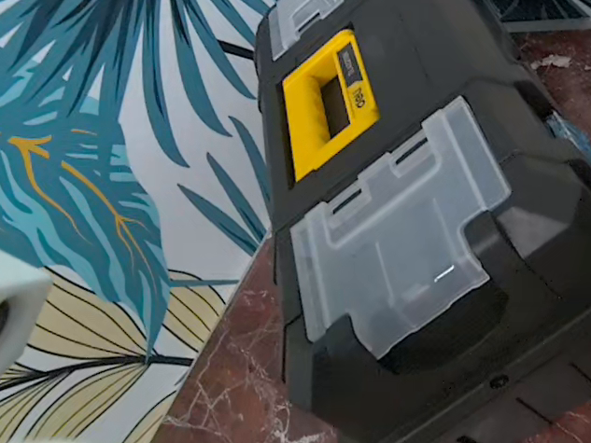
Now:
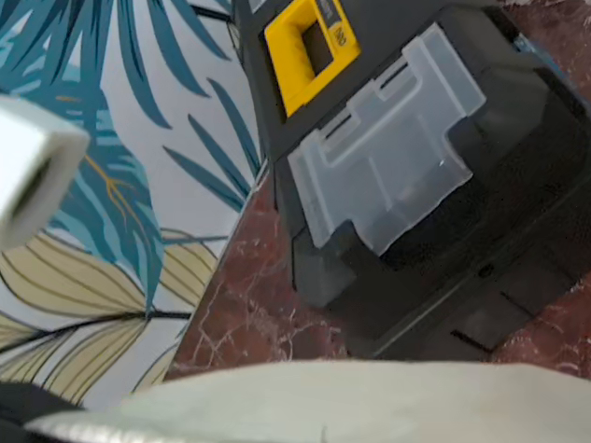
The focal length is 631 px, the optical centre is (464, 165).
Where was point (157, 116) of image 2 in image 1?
[174, 152]
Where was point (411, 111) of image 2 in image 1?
[426, 195]
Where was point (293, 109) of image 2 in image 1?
[302, 174]
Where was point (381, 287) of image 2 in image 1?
[379, 391]
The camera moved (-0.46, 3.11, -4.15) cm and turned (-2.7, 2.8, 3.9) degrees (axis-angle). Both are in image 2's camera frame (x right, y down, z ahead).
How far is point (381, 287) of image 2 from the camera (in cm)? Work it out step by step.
Match in image 1: (379, 391)
Lens distortion: small, but non-square pixels can throw off triangulation
Estimated depth ≈ 37.3 cm
